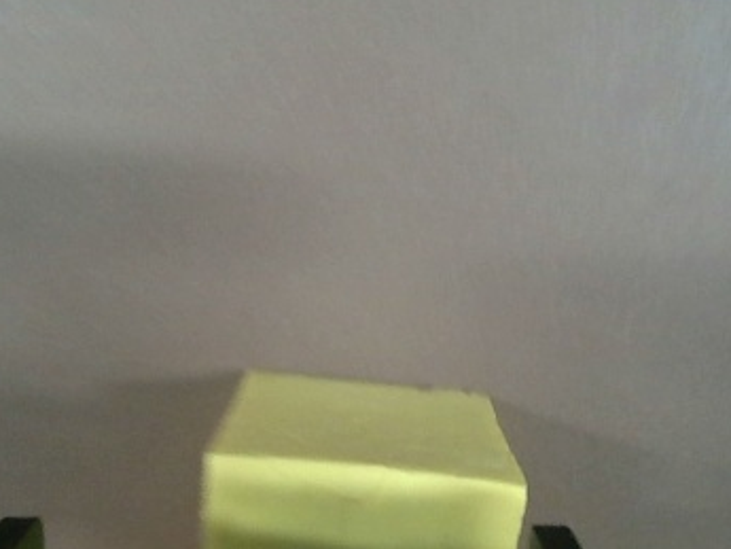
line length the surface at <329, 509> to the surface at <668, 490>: 0.11 m
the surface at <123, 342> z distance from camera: 0.22 m
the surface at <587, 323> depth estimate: 0.22 m
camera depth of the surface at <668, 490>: 0.22 m
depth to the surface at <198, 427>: 0.22 m
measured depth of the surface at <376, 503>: 0.16 m
